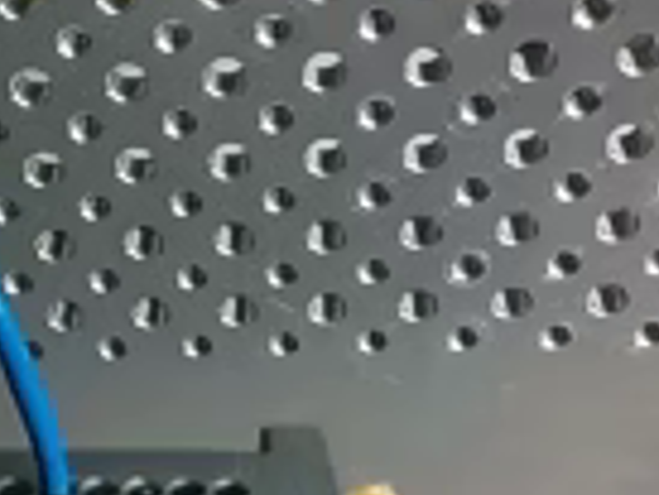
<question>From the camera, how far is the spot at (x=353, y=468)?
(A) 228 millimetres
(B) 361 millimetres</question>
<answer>(B) 361 millimetres</answer>
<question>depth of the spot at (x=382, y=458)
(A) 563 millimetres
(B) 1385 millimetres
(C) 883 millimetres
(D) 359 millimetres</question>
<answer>(D) 359 millimetres</answer>
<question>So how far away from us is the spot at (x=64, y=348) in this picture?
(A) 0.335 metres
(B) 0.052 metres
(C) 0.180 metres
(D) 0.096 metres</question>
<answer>(A) 0.335 metres</answer>
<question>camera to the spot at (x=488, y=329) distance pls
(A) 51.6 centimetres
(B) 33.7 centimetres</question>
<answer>(B) 33.7 centimetres</answer>
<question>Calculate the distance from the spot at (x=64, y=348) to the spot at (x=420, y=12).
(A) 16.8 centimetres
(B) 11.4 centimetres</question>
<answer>(B) 11.4 centimetres</answer>
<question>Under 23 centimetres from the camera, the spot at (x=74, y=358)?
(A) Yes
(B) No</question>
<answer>(B) No</answer>
